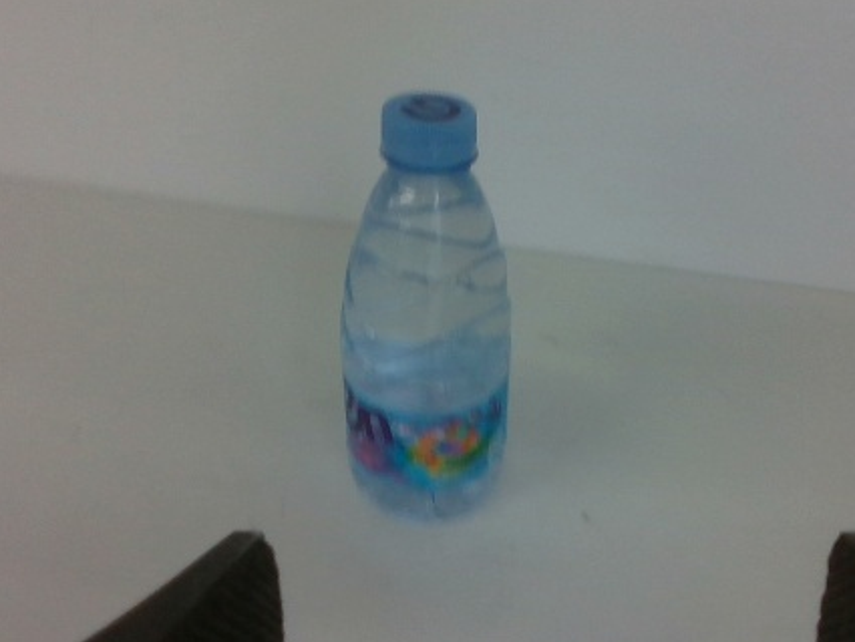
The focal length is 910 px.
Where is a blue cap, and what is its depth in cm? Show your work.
Pixel: (429, 119)
Edge pixels: (383, 131), (475, 131)
Size in pixels = 475 - 383 = 92 px
True size: about 3.1 cm
Depth = focal length * true size / size in pixels = 910 * 3.1 / 92 = 30.7 cm
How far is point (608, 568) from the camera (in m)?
0.369
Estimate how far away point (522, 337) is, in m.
0.502
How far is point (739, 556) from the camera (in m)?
0.380
